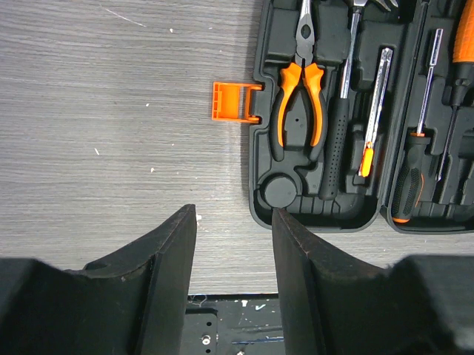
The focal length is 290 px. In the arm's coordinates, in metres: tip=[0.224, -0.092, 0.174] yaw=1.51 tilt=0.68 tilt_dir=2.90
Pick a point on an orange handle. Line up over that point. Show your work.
Orange handle: at (461, 42)
Going straight down, the gripper lands at: (213, 162)
Gap right in the image ≈ 0.242 m
Gap up in the image ≈ 0.121 m
Image right, in the arm's axes = (cos(yaw), sin(yaw)) = (cos(1.51), sin(1.51)) = (0.061, 0.998)
Image up, in the arm's axes = (-sin(yaw), cos(yaw)) = (-0.998, 0.061)
Move = gap right · image right + gap up · image up = 0.242 · (0.061, 0.998) + 0.121 · (-0.998, 0.061) = (-0.106, 0.249) m
Goal = tip + move = (0.224, -0.092) + (-0.106, 0.249) = (0.118, 0.157) m
Distance to move = √((-0.106)² + 0.249²) = 0.271 m
Lined up to begin with (within 0.02 m)? 0.271 ≥ 0.02, so no
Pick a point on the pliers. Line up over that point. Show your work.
Pliers: at (290, 74)
Going straight down, the gripper lands at: (213, 162)
Gap right in the image ≈ 0.071 m
Gap up in the image ≈ 0.086 m
Image right, in the arm's axes = (cos(yaw), sin(yaw)) = (cos(1.51), sin(1.51)) = (0.061, 0.998)
Image up, in the arm's axes = (-sin(yaw), cos(yaw)) = (-0.998, 0.061)
Move = gap right · image right + gap up · image up = 0.071 · (0.061, 0.998) + 0.086 · (-0.998, 0.061) = (-0.081, 0.076) m
Goal = tip + move = (0.224, -0.092) + (-0.081, 0.076) = (0.143, -0.016) m
Distance to move = √((-0.081)² + 0.076²) = 0.111 m
Lined up to begin with (within 0.02 m)? 0.111 ≥ 0.02, so no
